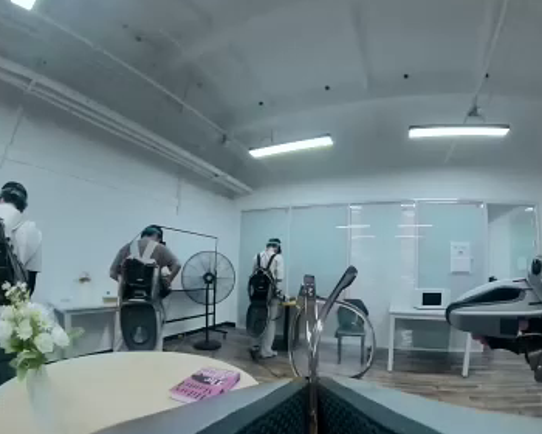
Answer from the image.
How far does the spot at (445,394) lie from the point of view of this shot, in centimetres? 142.3 cm
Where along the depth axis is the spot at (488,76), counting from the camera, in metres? 2.020 m
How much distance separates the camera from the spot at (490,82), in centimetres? 209.0 cm
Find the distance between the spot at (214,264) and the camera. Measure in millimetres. 3673 mm
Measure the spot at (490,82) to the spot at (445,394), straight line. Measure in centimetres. 367.2 cm
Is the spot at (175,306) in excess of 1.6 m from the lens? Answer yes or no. yes
